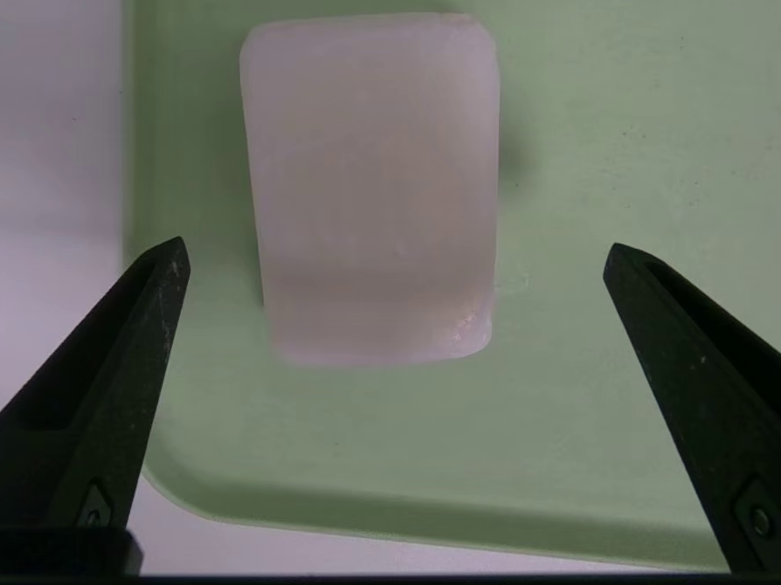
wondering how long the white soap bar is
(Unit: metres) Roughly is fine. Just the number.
0.08
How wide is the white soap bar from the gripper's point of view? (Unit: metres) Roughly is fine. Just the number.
0.06
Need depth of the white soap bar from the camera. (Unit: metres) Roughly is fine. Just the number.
0.13
